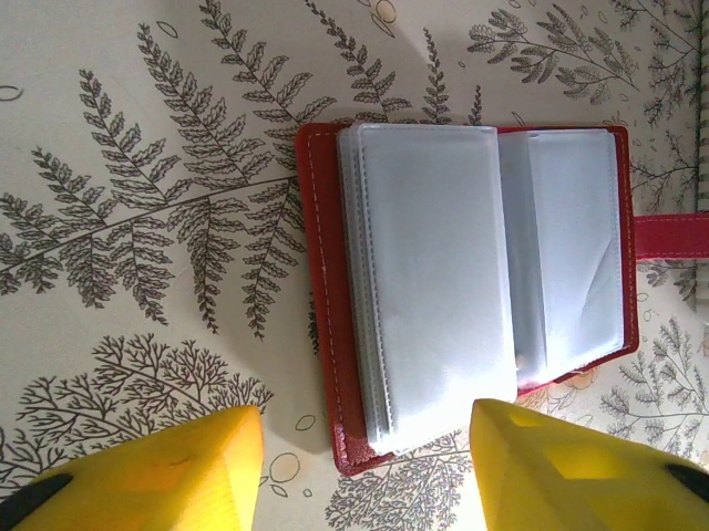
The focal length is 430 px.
(1) Which is closer: pixel (x=432, y=237), pixel (x=55, y=158)?
Solution: Pixel (x=55, y=158) is the nearer one.
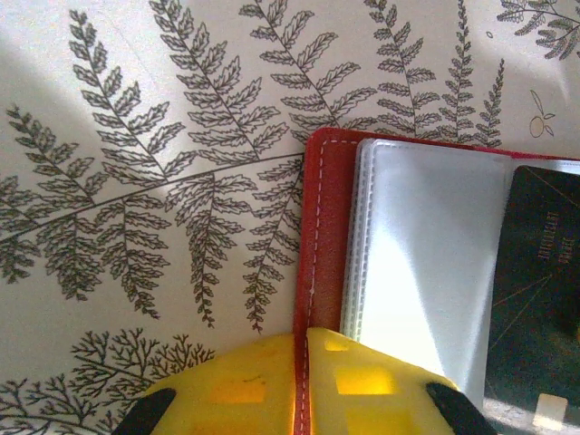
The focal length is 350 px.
(2) Which is closer: pixel (x=381, y=209), pixel (x=12, y=125)?
Solution: Pixel (x=12, y=125) is the nearer one.
